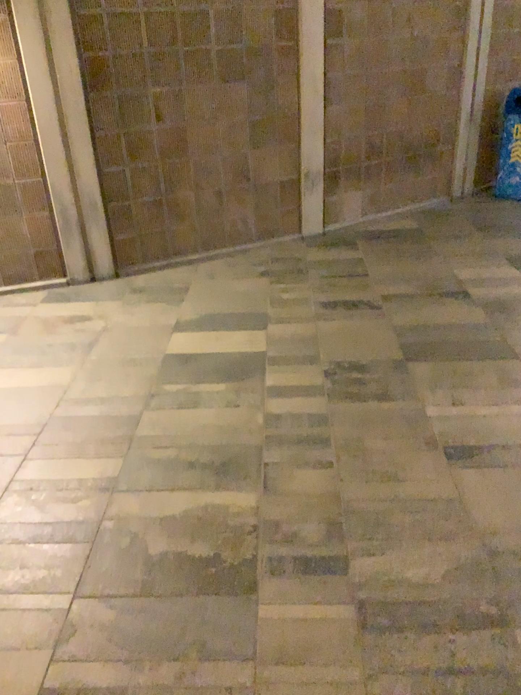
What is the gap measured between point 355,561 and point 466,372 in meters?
1.42

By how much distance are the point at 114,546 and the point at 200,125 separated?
336 centimetres

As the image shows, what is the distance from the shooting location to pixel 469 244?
15.9 feet

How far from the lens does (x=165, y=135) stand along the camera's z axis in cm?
436

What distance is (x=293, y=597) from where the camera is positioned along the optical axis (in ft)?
6.05

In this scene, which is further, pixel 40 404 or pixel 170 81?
pixel 170 81

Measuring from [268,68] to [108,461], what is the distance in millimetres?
3401

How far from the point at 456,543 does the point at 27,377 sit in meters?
2.36

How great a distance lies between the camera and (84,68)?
12.9 feet

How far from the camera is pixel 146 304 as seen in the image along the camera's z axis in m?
4.06

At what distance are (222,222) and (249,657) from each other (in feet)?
12.2

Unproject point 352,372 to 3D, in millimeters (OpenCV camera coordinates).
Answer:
(499, 171, 3094)

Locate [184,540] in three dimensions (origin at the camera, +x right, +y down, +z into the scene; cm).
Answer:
(-27, 72, 209)

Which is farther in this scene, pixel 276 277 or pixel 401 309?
pixel 276 277

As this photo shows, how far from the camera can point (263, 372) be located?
3.15 meters

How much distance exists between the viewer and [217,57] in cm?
430

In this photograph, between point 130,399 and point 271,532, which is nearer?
point 271,532

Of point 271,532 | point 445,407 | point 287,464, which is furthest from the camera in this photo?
point 445,407

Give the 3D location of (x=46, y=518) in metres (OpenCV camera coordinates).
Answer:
(-0.82, 0.69, 2.23)

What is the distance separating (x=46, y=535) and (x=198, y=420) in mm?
858

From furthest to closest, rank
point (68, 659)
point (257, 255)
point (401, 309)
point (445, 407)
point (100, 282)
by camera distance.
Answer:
point (257, 255), point (100, 282), point (401, 309), point (445, 407), point (68, 659)

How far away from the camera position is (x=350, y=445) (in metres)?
2.54

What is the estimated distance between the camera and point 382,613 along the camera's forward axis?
1.77 m
